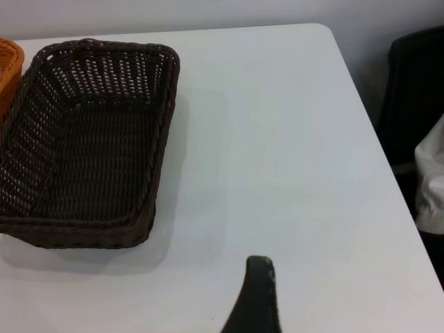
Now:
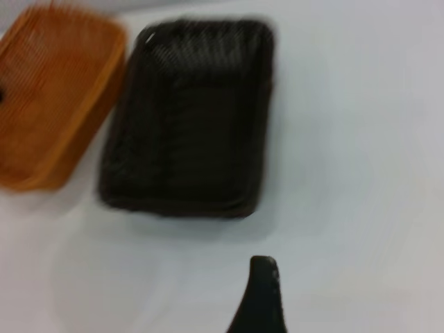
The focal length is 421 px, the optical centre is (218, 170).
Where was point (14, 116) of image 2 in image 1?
out of view
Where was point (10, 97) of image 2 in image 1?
out of view
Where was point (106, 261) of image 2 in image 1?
out of view
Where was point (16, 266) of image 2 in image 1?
out of view
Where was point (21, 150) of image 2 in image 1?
out of view
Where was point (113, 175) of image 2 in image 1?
out of view
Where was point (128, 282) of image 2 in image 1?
out of view
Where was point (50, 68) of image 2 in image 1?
out of view
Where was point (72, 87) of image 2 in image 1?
out of view
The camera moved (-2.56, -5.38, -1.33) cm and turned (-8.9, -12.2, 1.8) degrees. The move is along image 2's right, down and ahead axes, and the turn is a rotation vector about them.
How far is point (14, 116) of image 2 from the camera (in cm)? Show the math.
In image 1: out of view, so can't triangulate
Depth ≈ 71.7 cm
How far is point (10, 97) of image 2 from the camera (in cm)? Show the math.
In image 1: out of view, so can't triangulate
Depth ≈ 73.6 cm
